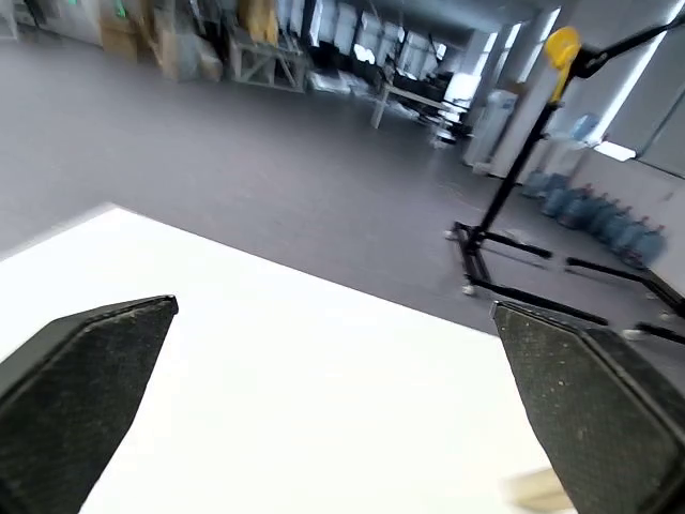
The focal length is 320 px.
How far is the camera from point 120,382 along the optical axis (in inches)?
2.98

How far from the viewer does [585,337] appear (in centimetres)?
6.4

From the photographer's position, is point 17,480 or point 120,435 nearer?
point 17,480

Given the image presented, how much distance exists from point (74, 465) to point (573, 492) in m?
0.100

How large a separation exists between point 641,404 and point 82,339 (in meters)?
0.103

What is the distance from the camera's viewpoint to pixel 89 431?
2.62 inches

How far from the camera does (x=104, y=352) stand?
0.070 metres

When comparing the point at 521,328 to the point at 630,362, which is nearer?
the point at 630,362

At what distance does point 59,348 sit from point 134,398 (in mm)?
28

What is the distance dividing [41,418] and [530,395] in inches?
4.08

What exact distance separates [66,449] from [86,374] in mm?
14

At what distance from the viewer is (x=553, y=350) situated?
2.81 inches

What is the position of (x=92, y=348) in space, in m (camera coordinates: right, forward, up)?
(-0.051, 0.067, -0.014)

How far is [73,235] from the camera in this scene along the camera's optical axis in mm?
402

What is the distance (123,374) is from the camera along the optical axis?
0.076m

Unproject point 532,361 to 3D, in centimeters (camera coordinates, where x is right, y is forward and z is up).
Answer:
(4.7, 8.0, -2.0)

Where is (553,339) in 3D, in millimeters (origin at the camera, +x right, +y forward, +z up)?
(46, 70, -13)

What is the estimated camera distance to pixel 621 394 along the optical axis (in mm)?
57

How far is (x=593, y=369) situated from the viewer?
0.203ft
